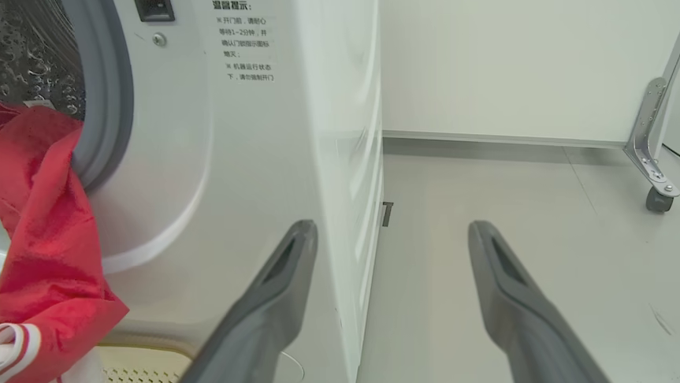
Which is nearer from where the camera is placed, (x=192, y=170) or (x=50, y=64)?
(x=192, y=170)

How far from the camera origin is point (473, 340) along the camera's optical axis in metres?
0.54

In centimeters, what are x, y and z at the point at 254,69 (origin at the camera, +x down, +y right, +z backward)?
(-7.3, -5.1, -24.6)

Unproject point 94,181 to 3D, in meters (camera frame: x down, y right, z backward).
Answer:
(-0.008, -0.201, -0.337)

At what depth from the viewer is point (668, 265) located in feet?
2.06

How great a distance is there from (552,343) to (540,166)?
97.7 centimetres

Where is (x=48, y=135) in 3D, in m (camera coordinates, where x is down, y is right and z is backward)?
(-0.052, -0.271, -0.386)

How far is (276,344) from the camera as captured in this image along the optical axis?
0.268 feet

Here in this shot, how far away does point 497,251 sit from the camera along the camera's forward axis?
100 millimetres

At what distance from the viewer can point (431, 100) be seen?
87.2cm

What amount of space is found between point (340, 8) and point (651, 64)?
74.7 cm

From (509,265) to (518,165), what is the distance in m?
0.94

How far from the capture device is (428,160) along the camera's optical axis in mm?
985

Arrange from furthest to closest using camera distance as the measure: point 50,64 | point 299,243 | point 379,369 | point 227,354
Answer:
point 50,64 > point 379,369 > point 299,243 > point 227,354

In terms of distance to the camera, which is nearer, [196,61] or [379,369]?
[196,61]

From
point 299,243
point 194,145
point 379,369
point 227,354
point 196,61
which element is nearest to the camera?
point 227,354

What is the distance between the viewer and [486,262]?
0.10 metres

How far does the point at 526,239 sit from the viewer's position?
28.24 inches

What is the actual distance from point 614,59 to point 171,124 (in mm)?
834

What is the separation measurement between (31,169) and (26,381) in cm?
17.7

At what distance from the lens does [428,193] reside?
0.86 m

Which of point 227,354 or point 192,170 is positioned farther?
point 192,170
